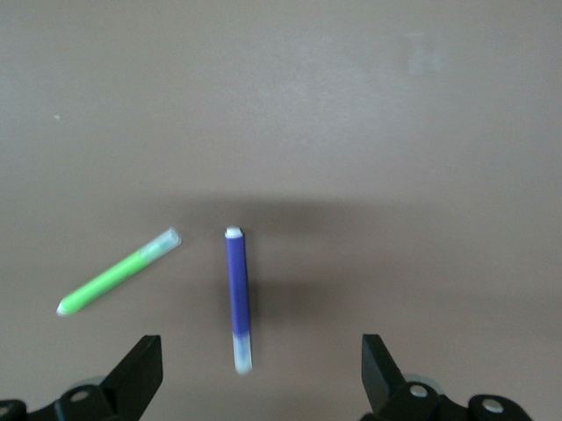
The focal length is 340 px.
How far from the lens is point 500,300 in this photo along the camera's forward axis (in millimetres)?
294

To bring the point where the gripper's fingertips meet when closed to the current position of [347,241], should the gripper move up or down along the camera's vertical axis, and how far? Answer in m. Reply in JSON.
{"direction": "up", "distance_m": 0.039}

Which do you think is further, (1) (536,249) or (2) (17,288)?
(2) (17,288)

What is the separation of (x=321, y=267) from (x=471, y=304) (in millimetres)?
136

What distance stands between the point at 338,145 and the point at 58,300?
29.4 centimetres

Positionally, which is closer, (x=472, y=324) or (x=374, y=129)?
(x=374, y=129)

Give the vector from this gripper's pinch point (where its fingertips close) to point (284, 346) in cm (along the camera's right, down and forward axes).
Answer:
(1.1, 6.0, 15.0)

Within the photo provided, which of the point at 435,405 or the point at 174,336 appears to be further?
the point at 174,336

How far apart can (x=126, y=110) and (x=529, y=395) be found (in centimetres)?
43.7

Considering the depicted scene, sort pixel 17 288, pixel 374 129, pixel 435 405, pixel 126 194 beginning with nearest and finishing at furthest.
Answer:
pixel 435 405 < pixel 374 129 < pixel 126 194 < pixel 17 288

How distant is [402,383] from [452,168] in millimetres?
212

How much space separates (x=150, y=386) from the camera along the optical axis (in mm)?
138

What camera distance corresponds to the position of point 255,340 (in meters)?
0.32

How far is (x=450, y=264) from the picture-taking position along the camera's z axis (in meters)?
0.29

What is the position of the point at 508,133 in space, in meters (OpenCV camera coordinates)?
(0.179, -0.064, 0.268)

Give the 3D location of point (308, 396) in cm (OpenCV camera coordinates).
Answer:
(2.4, 17.3, 32.3)

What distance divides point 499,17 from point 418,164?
12.1 centimetres

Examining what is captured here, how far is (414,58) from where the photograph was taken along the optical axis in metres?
0.26

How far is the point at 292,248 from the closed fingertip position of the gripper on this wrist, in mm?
137

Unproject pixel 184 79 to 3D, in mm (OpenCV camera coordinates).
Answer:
(-80, -109, 274)

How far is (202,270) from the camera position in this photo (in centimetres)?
30.5

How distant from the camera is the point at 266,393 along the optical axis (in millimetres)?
324

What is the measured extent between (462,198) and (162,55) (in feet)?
0.89

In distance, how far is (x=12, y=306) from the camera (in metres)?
0.32

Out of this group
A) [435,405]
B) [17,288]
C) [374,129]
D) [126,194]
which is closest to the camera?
[435,405]

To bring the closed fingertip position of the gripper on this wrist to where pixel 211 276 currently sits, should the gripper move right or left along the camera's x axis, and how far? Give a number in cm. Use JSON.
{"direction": "left", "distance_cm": 5.5}

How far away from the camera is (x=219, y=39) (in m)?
0.27
